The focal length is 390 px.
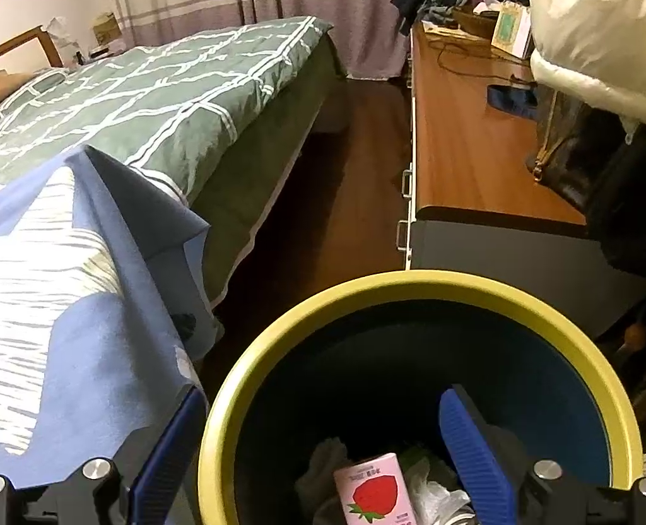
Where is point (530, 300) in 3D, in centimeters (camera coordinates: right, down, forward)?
(13.0, 2.2, 21.9)

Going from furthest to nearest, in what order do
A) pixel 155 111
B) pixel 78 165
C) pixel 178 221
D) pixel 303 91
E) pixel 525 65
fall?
pixel 303 91 → pixel 525 65 → pixel 155 111 → pixel 178 221 → pixel 78 165

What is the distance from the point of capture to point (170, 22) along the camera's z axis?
8.131 feet

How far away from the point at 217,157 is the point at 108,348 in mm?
709

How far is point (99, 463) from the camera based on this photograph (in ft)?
0.222

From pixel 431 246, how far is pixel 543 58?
32.5 centimetres

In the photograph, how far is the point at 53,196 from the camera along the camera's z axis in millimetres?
252

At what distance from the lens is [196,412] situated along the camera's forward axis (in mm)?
101

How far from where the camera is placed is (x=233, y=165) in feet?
3.121

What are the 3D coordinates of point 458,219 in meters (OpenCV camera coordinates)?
(0.185, -0.061, 0.504)

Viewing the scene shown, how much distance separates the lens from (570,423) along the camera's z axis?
0.631 feet

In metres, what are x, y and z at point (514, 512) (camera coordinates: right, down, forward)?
(0.039, 0.050, 0.059)

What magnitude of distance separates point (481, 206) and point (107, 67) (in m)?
1.967

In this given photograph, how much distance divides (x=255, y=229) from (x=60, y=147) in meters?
0.632

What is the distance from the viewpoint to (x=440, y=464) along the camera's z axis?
315 millimetres

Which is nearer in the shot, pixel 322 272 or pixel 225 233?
pixel 225 233

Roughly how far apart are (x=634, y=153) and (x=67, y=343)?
0.427 m

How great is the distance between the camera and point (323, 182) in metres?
1.751

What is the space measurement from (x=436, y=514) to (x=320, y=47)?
1.852 metres

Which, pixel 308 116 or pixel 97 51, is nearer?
pixel 308 116

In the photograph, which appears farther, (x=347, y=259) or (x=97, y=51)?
(x=97, y=51)

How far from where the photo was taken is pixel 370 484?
24.2cm

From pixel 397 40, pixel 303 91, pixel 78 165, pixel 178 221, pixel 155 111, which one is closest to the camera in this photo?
pixel 78 165
